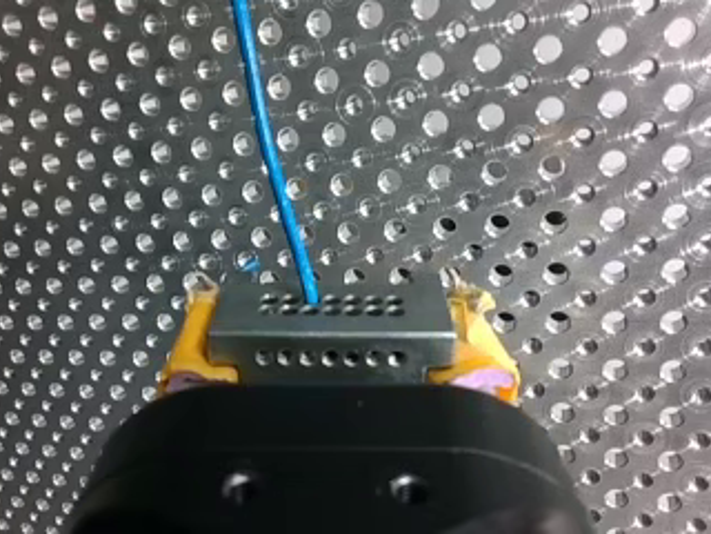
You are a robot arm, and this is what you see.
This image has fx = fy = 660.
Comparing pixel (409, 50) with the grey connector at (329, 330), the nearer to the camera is the grey connector at (329, 330).
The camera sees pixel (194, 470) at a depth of 8 cm.
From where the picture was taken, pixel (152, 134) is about 29 cm away.
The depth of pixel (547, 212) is 25 cm.
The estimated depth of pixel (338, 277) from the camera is 28 cm.
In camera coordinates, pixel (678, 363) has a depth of 25 cm.
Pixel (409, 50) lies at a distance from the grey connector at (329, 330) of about 16 cm.
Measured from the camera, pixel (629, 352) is 26 cm away.
